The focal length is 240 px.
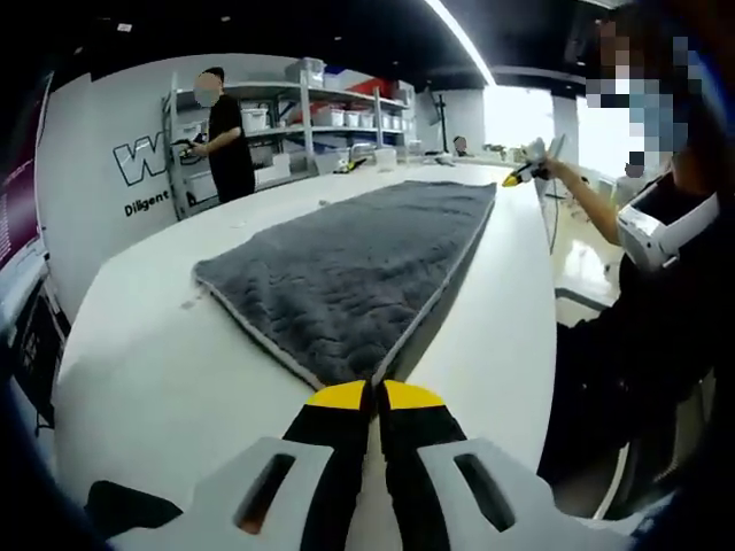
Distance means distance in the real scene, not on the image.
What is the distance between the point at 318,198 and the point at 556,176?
72.0cm

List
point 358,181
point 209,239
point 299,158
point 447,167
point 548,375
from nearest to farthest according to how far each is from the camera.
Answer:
point 548,375
point 209,239
point 358,181
point 447,167
point 299,158

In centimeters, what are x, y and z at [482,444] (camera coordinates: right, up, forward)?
(3.8, -5.8, 6.2)

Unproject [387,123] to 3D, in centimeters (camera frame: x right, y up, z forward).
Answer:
(26.3, 260.1, 359.5)

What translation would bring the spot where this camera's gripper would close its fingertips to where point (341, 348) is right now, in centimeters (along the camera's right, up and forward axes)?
(-1.7, 0.4, 2.5)

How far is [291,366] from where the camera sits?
13.9 cm

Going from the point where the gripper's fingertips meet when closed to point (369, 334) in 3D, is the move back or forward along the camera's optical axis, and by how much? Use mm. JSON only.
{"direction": "forward", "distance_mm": 34}

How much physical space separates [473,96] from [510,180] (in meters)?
5.83

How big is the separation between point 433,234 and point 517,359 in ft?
0.69

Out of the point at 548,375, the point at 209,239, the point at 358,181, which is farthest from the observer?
the point at 358,181

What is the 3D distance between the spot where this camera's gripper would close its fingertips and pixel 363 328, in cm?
4.3

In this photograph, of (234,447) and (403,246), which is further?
(403,246)

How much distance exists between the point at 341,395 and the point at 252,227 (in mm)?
461

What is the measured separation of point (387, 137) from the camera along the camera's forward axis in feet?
14.42

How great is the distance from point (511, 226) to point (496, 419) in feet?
1.10

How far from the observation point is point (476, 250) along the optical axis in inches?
10.82

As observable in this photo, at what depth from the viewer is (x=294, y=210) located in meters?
0.55

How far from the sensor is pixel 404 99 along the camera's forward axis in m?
4.01

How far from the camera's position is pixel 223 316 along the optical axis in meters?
0.19

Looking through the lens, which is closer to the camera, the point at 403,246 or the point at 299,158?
the point at 403,246

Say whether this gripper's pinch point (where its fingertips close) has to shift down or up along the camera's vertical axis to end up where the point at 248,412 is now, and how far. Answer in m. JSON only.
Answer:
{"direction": "down", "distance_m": 0.028}

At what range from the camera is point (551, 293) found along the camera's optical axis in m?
0.18

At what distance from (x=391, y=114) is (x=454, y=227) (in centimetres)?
512.5

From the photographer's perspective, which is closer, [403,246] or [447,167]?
[403,246]

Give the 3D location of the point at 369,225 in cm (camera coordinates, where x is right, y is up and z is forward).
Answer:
(-0.5, 7.6, 36.8)

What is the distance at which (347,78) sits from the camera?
130.96 inches

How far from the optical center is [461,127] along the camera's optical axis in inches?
192.24
